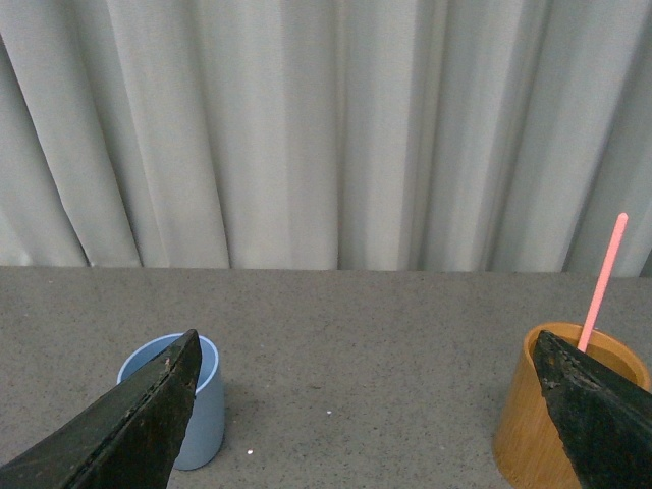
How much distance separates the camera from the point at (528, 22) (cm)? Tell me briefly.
In this image, the depth of the point at (528, 22) is roughly 47.0 cm.
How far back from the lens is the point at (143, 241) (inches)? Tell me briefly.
The distance from the camera to the point at (143, 241) is 25.0 in.
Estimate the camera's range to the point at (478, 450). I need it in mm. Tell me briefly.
The estimated depth of the point at (478, 450) from the camera is 376 mm.
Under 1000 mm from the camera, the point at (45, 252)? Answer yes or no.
yes
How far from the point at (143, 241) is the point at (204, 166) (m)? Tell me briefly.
The distance separating the point at (204, 166) and the point at (143, 241) is roughly 0.176 m.
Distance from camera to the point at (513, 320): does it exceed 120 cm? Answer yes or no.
no
